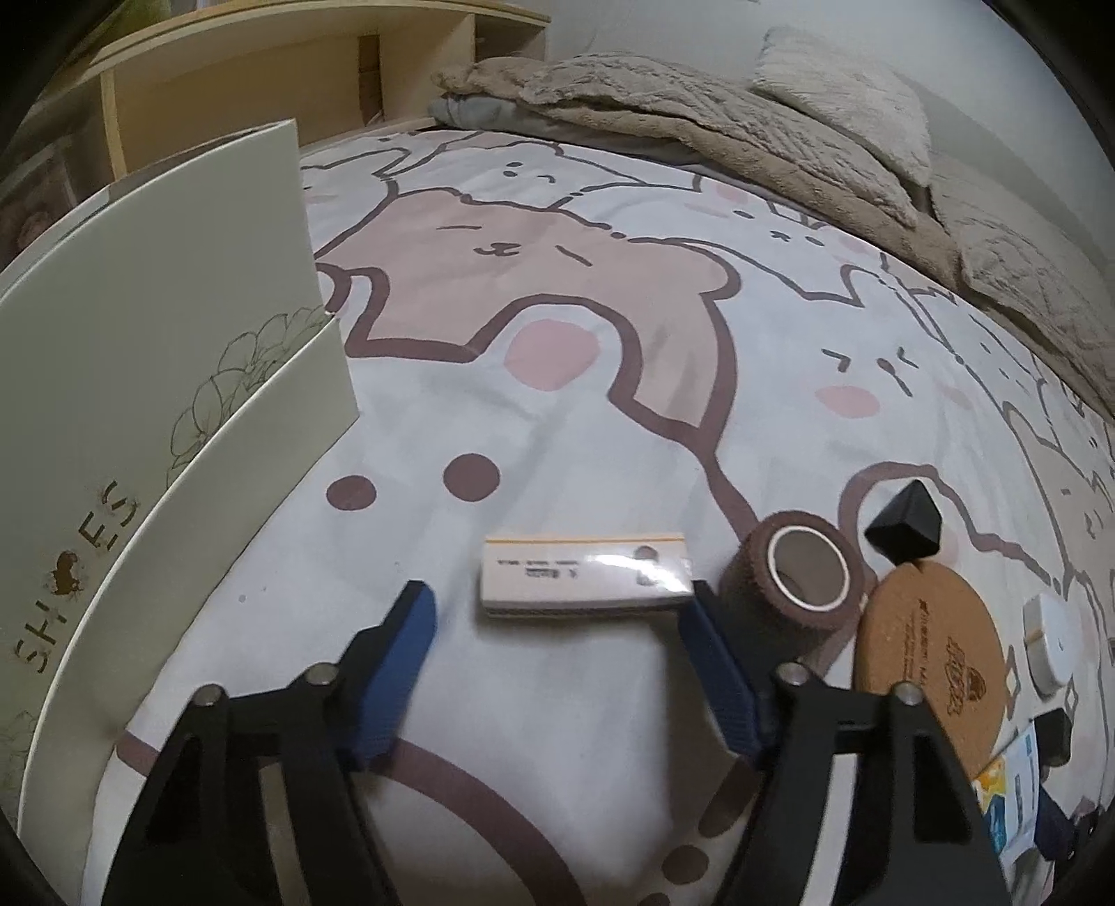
Query: Does the cream rectangular box at (528,577) have a width larger than 4 centimetres? Return a boolean.
Result: False
Query: Straight-line distance, the cream rectangular box at (528,577) to the brown tape roll at (795,573)? In cm, please.
Result: 7.5
Query: What is the longest dimension of the cream rectangular box at (528,577)? In cm, please.
Result: 5.7
